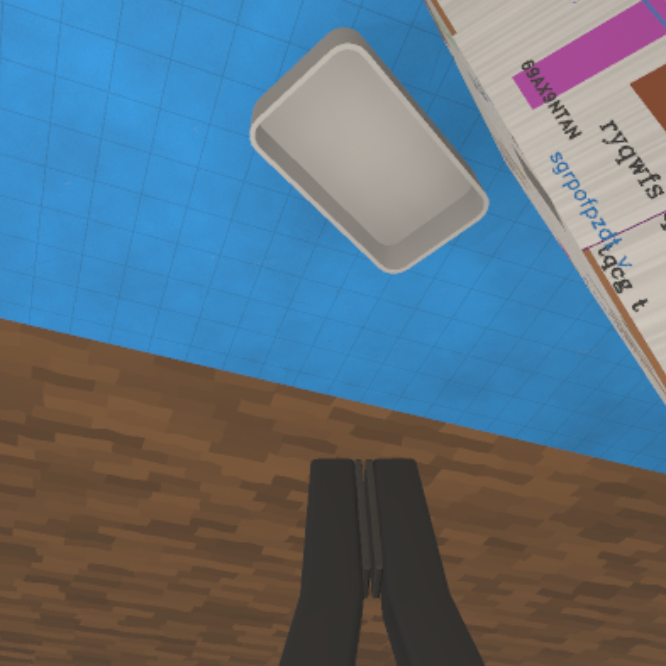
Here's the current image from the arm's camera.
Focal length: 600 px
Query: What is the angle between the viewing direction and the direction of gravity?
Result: About 42 deg.
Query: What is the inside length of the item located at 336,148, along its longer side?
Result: About 0.091 m.
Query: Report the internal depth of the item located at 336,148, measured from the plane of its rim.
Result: About 0.020 m.
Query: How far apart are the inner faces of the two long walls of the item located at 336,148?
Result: About 0.051 m.
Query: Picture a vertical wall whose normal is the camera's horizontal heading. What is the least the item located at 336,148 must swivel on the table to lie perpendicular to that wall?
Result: About 37 deg.
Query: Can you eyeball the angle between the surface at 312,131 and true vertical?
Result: About 90 deg.
